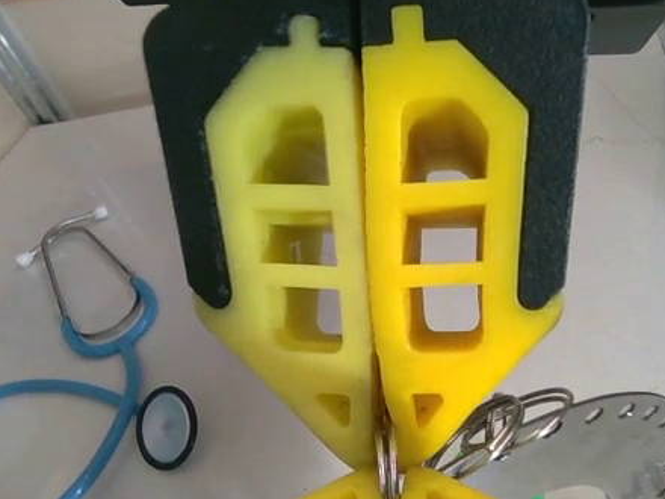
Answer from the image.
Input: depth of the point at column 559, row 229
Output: 2.8 inches.
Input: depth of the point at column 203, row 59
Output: 2.9 inches.
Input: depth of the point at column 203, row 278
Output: 3.3 inches.
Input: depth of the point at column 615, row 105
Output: 17.9 inches.
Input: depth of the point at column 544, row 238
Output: 2.8 inches.
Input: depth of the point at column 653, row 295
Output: 12.5 inches.
